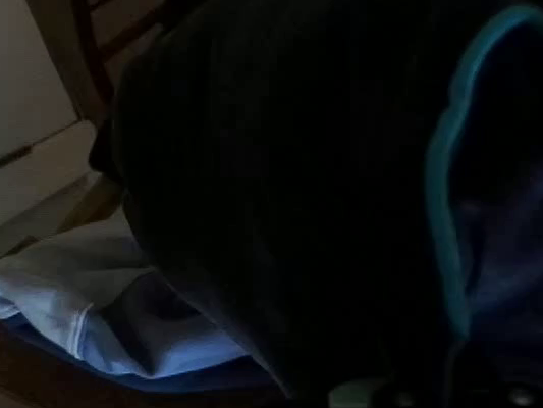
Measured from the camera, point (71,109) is 167.6 cm away.
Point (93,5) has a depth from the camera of 76.6 cm.
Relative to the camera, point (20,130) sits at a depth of 155.0 cm.
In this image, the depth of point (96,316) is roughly 54.0 cm.
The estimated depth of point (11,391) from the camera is 61.5 cm.
